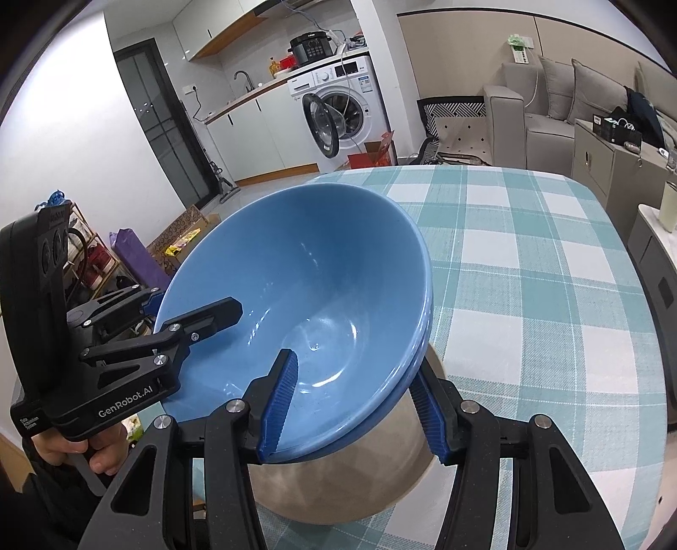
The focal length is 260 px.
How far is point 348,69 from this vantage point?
114.5 centimetres

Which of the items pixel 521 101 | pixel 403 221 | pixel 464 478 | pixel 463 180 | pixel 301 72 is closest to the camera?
pixel 464 478

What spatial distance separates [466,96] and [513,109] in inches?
32.06

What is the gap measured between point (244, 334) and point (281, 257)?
6.5 cm

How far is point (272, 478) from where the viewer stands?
0.546 ft

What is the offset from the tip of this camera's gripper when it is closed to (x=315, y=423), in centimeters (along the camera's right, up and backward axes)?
(-2.1, -3.6, -0.1)

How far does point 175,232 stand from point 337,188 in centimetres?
169.8

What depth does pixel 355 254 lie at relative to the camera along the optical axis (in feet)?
0.560

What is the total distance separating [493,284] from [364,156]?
134.7cm

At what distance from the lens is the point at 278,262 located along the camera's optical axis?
0.633 ft

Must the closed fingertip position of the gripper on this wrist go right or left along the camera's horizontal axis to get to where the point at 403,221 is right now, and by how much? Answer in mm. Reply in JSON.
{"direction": "right", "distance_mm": 25}

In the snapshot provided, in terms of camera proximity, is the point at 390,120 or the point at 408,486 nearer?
the point at 408,486

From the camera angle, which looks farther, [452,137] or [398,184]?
[452,137]

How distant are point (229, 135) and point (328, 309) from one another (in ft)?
8.538

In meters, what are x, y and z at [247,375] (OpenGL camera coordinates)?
(-0.074, -0.059, -0.167)

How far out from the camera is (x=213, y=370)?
0.507ft

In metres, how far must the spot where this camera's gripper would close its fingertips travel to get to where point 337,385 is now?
0.038

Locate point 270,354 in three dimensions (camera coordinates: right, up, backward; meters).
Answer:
(-0.061, -0.046, -0.184)

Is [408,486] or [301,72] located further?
[301,72]

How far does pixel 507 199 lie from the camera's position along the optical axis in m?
0.362

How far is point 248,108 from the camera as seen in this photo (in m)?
1.657

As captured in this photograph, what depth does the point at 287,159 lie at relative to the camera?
199.1cm

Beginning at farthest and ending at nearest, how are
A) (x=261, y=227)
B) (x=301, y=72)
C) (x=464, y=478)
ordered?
(x=301, y=72), (x=261, y=227), (x=464, y=478)

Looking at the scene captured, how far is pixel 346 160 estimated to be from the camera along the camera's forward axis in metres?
1.670

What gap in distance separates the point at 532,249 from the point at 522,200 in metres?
0.136

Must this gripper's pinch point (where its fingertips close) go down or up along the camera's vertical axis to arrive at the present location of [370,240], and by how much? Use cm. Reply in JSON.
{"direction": "up", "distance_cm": 6.8}

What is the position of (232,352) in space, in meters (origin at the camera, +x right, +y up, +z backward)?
(-0.088, -0.044, -0.173)
